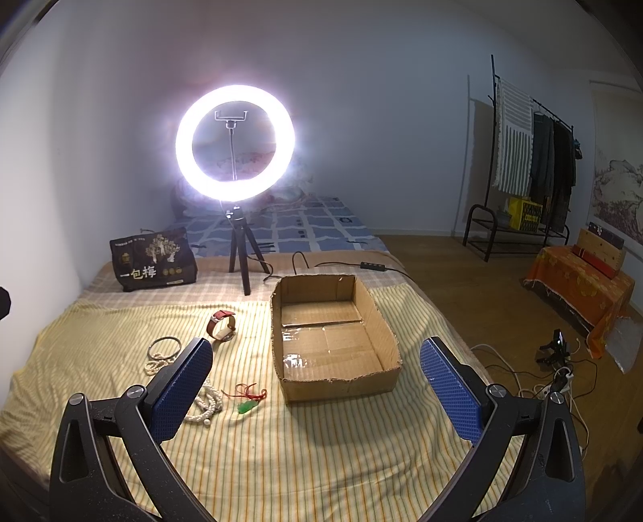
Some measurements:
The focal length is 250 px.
Operator: Give me the depth of the surface at (436, 275). I need it in metres. Just the number.
Robot: 1.38
Operator: Give me the depth of the surface at (195, 98). I need it in metres. Just the number.
Robot: 1.23
Operator: Give me the depth of the surface at (310, 70). I need it in metres. Just the number.
Robot: 1.34
Operator: Give me the depth of the surface at (461, 225). I need it in metres. Just the number.
Robot: 2.01
Operator: Give me the depth of the surface at (365, 355). I need it in metres. Just the number.
Robot: 0.39
Operator: Give me the depth of the surface at (118, 151). I need it in metres. Just the number.
Robot: 0.64
Operator: distance camera the surface at (290, 177)
I need it in metres. Just the number.
Robot: 1.22
